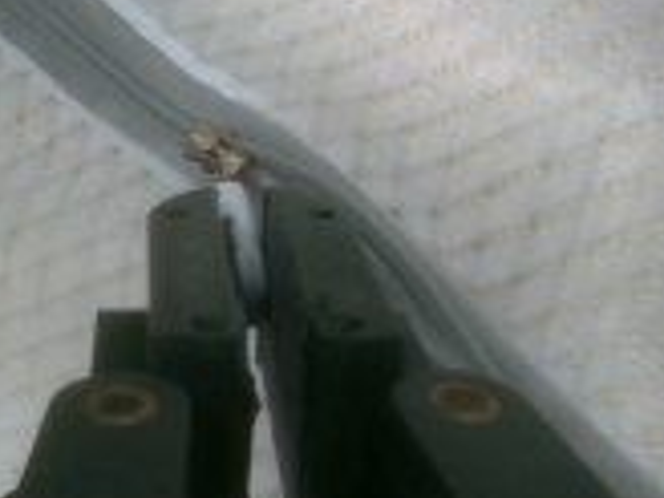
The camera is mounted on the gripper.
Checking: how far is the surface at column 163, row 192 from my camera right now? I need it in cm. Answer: 13.0
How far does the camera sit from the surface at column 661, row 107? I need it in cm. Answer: 12.3
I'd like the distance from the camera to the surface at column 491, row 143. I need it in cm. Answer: 12.7
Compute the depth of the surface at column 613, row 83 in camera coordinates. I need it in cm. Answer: 12.4
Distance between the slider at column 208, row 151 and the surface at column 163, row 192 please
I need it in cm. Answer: 1.1
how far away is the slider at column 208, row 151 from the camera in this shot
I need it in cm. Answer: 12.5
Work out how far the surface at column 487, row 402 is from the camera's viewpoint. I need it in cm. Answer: 7.3
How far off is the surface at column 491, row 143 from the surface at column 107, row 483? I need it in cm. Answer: 8.3
